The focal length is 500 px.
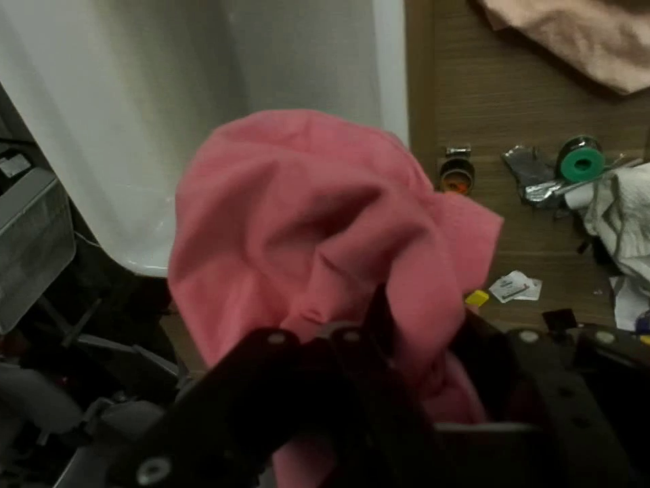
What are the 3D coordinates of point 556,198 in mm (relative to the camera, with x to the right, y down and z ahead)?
(313, -61, 679)

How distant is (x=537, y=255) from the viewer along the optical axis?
77.5 cm

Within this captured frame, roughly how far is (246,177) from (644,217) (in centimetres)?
61.8

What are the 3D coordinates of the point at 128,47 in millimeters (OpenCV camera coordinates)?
(-159, -160, 403)

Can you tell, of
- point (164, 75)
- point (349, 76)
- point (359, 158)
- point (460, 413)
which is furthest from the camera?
point (164, 75)

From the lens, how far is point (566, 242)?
0.744 metres

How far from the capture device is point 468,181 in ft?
2.329

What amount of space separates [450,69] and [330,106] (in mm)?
290

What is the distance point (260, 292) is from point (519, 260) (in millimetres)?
722

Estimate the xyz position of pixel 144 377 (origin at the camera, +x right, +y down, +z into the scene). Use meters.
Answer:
(-1.067, 0.791, 2.917)

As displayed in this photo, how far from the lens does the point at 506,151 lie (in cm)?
67.2

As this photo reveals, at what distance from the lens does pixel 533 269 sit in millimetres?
793

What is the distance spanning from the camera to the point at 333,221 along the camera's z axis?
14.6 cm

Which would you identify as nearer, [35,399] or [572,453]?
[572,453]

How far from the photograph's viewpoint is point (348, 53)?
361 millimetres

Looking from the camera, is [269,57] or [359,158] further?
[269,57]

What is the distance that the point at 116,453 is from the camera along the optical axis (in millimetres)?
2357

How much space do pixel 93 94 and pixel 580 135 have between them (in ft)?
1.835

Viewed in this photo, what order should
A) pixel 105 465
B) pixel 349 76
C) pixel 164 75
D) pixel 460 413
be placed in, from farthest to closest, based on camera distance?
pixel 105 465 → pixel 164 75 → pixel 349 76 → pixel 460 413

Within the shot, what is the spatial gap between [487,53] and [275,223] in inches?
21.29

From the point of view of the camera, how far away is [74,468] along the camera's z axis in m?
2.270

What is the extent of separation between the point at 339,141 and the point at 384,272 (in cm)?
4.5

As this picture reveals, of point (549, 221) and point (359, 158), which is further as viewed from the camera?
point (549, 221)
